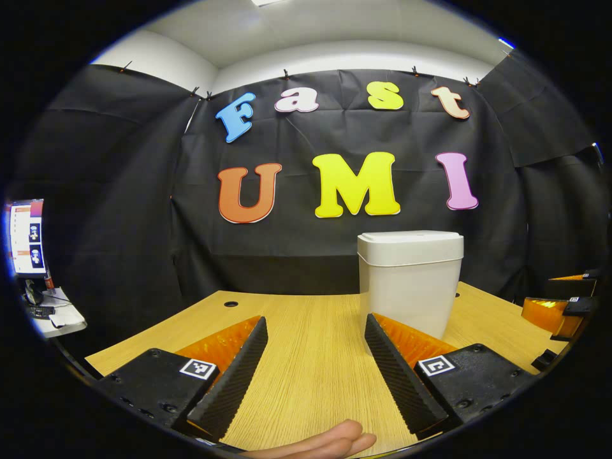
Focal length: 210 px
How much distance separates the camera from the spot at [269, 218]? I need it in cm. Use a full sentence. The spot at [269, 218] appears at a camera distance of 78.7 cm.
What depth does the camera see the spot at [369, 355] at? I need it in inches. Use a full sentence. The spot at [369, 355] is at a depth of 12.6 in.
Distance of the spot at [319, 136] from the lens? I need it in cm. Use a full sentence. The camera is separated from the spot at [319, 136] by 80.1 cm.
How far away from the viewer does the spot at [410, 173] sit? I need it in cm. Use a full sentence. The distance between the lens and the spot at [410, 173] is 72.9 cm.
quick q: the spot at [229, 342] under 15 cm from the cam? yes
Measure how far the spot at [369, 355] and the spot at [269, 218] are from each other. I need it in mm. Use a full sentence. distance from the spot at [369, 355] to the spot at [269, 218] is roughly 634 mm
